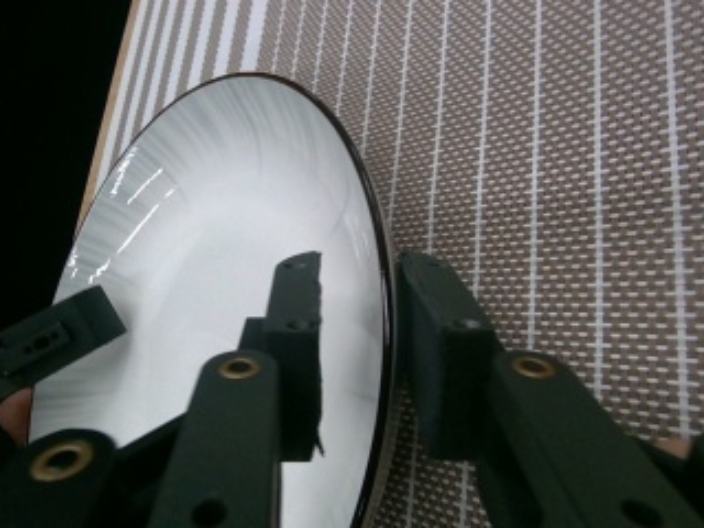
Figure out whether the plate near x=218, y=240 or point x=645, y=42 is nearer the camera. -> That's point x=645, y=42.
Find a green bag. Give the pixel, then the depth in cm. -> I can't tell, because I don't see any green bag.
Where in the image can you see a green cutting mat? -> I don't see a green cutting mat.
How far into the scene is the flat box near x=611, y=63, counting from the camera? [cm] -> I can't find the flat box in this picture.
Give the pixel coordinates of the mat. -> x=570, y=166
